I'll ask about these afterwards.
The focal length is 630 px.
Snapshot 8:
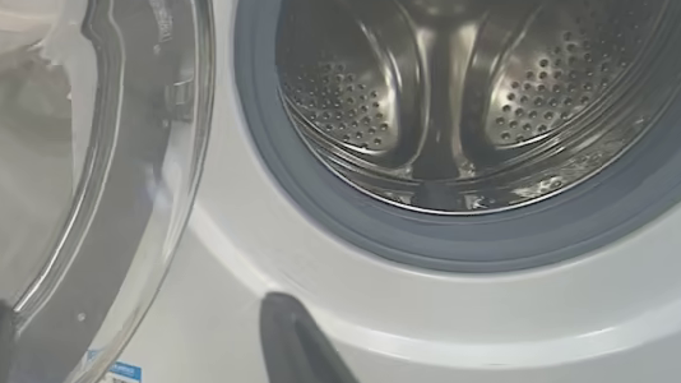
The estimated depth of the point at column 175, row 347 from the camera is 53.6 centimetres.
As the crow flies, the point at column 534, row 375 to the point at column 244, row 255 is 22.9 centimetres.
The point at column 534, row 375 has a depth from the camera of 52.1 centimetres.
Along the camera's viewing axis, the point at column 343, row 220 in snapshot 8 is 49.3 centimetres out.
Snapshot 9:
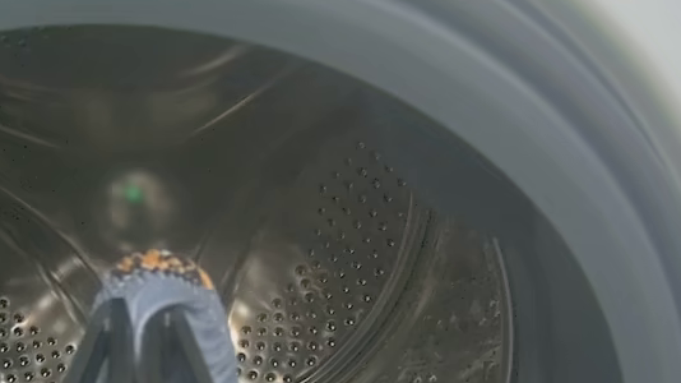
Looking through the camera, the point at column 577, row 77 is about 13.0 centimetres away.
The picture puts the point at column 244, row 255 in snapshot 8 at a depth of 50.7 centimetres.
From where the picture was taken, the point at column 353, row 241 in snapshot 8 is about 50.0 centimetres away.
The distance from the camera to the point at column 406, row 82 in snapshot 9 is 12.0 centimetres.
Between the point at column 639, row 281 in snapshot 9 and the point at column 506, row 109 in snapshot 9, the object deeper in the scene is the point at column 639, row 281 in snapshot 9.
